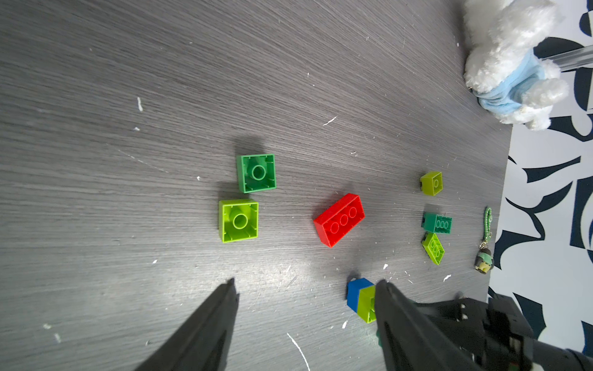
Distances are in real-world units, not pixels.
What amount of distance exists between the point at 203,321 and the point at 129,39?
0.621ft

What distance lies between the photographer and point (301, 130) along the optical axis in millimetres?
237

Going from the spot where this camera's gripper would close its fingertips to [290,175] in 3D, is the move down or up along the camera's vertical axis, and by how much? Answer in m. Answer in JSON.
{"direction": "up", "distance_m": 0.054}

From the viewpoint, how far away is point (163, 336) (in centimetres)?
18.1

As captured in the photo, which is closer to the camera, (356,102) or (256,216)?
(256,216)

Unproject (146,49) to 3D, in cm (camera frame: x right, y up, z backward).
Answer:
(-12.0, 9.3, -15.9)

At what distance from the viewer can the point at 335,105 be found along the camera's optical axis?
25.9 centimetres

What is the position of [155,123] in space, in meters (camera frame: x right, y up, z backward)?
(-0.118, 0.042, -0.166)

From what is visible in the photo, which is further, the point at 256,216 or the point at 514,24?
the point at 514,24

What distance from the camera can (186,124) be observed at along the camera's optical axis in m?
0.177

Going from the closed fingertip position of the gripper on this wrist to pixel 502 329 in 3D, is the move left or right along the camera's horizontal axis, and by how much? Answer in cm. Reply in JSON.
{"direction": "right", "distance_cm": 16.8}

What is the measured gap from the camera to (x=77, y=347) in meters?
0.152

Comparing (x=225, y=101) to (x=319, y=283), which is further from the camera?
(x=319, y=283)

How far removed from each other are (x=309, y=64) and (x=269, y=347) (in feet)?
1.006

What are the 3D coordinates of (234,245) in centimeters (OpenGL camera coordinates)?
(-6.7, -6.2, -20.7)

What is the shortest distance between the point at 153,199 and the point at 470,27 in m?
0.573

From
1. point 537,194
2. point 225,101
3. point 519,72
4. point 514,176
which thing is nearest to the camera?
point 225,101

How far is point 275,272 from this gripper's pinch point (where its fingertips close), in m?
0.150

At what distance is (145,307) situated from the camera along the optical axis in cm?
17.2

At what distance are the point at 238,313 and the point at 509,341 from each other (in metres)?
0.237

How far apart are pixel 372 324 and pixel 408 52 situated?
41.0 centimetres

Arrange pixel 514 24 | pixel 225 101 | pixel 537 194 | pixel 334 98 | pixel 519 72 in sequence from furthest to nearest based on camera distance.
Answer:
pixel 537 194 > pixel 519 72 > pixel 514 24 > pixel 334 98 > pixel 225 101

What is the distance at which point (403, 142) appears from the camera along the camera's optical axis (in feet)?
1.108

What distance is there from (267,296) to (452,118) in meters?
0.454

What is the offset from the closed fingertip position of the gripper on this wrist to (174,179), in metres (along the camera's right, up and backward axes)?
(-0.108, 0.050, -0.080)

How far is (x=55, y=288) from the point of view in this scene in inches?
5.67

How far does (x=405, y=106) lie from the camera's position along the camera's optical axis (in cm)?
33.2
